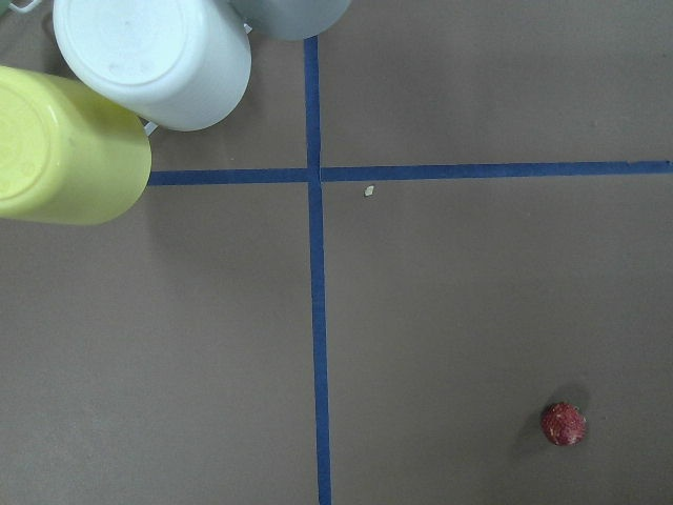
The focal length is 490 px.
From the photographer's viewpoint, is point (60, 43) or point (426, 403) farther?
point (426, 403)

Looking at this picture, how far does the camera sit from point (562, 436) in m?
0.35

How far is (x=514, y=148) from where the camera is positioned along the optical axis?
0.35 metres

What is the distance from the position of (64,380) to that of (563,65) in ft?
1.39

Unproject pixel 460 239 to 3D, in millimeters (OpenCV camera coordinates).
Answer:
(90, -12, 359)

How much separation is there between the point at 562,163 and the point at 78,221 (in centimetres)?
31.8

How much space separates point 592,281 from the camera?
1.216 ft

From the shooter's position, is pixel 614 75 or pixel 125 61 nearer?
pixel 125 61

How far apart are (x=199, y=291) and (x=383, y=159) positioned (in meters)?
0.16

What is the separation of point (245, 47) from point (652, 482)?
1.458ft

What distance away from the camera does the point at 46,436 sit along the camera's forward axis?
0.35 meters

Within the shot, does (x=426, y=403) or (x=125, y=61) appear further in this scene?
(x=426, y=403)

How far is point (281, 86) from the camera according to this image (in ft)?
1.11

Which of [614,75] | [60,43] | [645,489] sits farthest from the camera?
[645,489]

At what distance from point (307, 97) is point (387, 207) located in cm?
9.5

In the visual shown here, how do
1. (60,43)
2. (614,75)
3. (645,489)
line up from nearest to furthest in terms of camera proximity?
(60,43), (614,75), (645,489)

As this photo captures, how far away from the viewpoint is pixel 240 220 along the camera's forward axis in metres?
0.35

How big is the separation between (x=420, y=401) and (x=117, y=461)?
22.9 cm

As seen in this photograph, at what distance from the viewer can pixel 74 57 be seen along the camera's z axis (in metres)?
0.18

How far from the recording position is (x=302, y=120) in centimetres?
34.1

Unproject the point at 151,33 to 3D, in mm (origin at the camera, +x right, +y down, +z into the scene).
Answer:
(-69, -83, 183)

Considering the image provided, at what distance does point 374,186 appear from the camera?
350 mm

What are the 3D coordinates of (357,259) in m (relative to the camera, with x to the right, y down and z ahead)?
(0.014, 0.003, 0.356)
